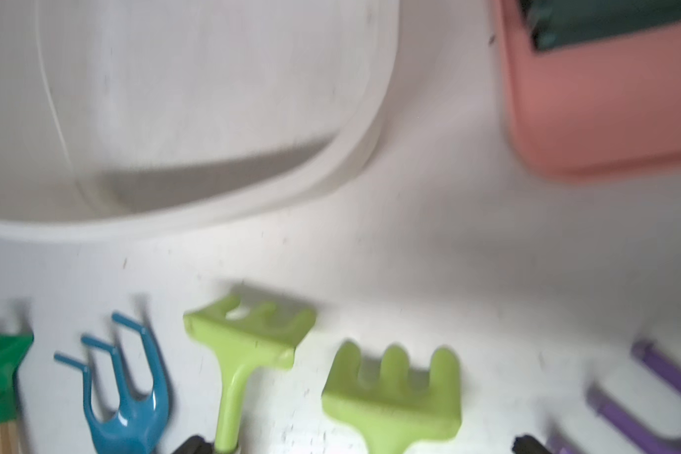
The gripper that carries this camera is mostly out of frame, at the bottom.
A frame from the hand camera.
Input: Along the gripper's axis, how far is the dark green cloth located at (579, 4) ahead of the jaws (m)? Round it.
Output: 0.14 metres.
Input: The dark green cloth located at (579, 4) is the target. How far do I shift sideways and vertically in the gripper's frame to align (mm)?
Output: Right by 109 millimetres and up by 121 millimetres.
